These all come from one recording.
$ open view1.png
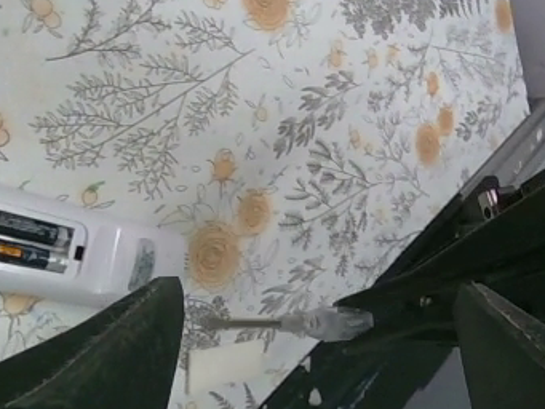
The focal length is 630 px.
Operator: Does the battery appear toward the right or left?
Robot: left
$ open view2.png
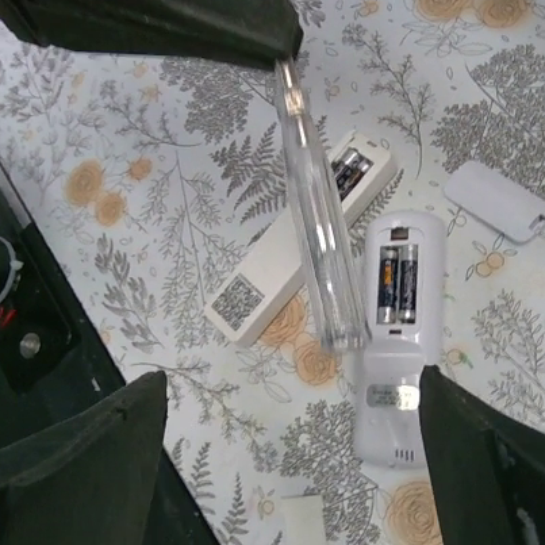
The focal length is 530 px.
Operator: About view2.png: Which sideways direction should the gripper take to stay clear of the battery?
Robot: left
